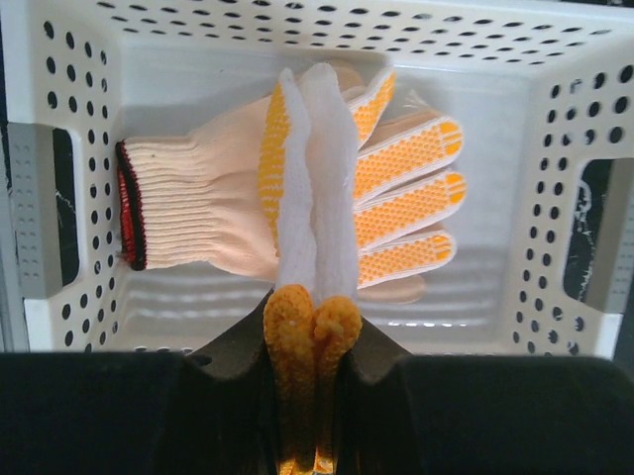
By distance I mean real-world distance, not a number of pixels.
How far is pixel (282, 244) from pixel (295, 433)?
4.7cm

When you look at this photo, can you tell me which of the two, pixel (376, 353) or pixel (52, 183), is positioned farther away from the camera that took it?
pixel (52, 183)

closest to cam between pixel (282, 244) and pixel (487, 295)?
pixel (282, 244)

What's the distance from my viewpoint to pixel (30, 190)?
16.9cm

Depth estimate for pixel (295, 433), please.
9.4cm

Can you tell how far pixel (260, 37) is from the camera?
21.4cm

